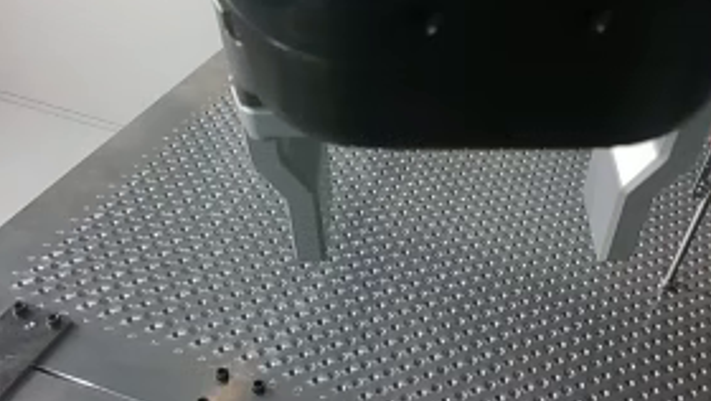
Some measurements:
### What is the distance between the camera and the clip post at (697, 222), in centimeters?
67.3cm

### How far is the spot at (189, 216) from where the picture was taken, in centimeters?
74.7cm

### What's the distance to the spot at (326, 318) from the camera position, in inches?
25.8in

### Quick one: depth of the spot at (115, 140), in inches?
32.9in

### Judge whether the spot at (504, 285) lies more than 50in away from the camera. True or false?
False

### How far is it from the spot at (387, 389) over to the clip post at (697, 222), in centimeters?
31.7cm

